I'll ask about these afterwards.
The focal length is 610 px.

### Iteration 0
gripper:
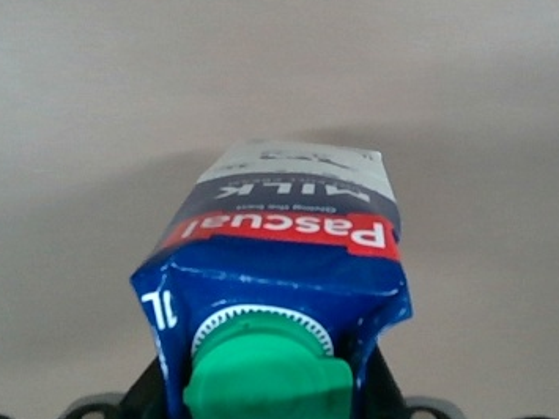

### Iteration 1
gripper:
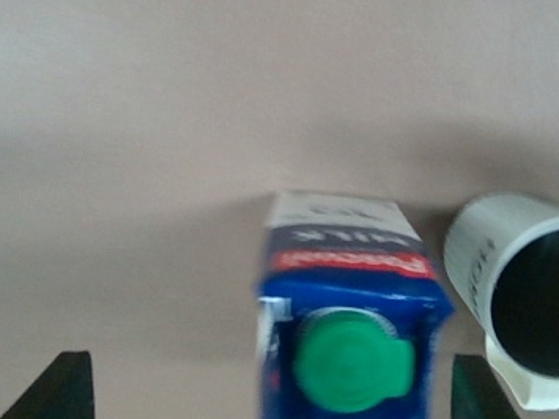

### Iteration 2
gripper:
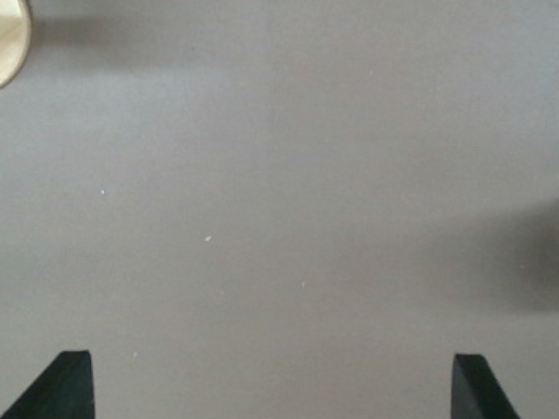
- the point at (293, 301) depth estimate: 55.8 centimetres
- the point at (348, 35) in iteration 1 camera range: 36.4 centimetres
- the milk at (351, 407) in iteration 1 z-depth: 19.5 centimetres
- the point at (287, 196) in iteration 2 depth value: 54.2 centimetres
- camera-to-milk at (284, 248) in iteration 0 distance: 14.4 centimetres
